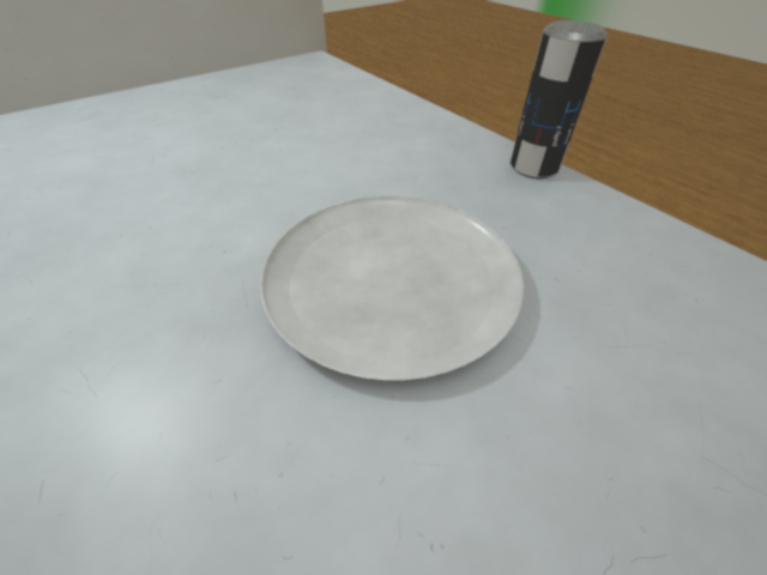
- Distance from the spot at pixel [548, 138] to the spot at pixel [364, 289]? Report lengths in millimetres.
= 244
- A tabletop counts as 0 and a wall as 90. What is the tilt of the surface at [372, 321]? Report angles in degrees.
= 0
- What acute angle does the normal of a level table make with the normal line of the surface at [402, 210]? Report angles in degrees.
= 25
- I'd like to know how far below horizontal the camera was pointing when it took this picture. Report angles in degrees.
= 46
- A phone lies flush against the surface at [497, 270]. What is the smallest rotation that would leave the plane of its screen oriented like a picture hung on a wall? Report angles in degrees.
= 67
